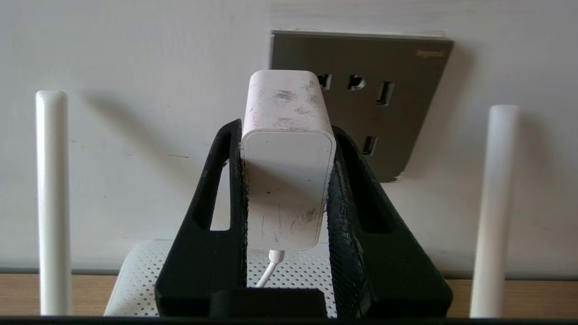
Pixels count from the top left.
grip width for the white adapter:
2.9 centimeters
nearest to cam (the white adapter|the wall socket):
The white adapter
the white adapter size along longest axis:
7.0 centimeters
